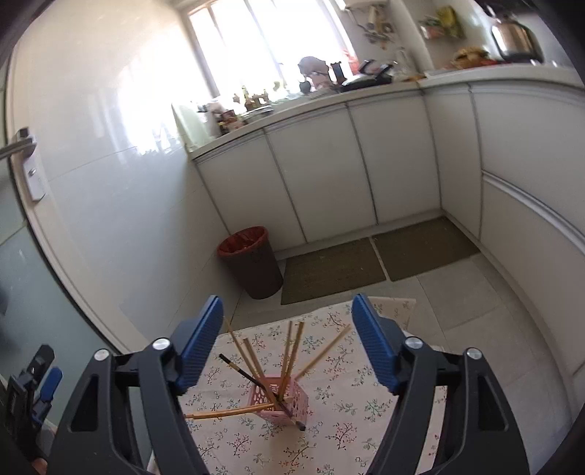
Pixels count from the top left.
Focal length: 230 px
Prompt: Which is more close to camera, the surface at <465, 139> or the surface at <206, 400>?
Response: The surface at <206, 400>.

Prompt: For the log: distance between the surface at <200, 164> and the surface at <382, 177>?
Response: 36.8 inches.

Prompt: I want to know how far the surface at <464, 319> is from the camera.
Response: 22.9 inches.

Prompt: Could you estimate how far the surface at <295, 96> is from the camera?
Response: 53.7 inches.

Prompt: Work out how far the surface at <168, 357> is from the camera's viewpoint.
Response: 2.6 inches.

Prompt: Give the depth of the surface at <382, 177> relative to the camera.
Response: 40.3 inches.

Prompt: What is the depth value of the surface at <200, 164>?
Response: 42.0 inches.

Prompt: Say how far the surface at <464, 319> is from the surface at <168, 357>.
Response: 34.3 inches.

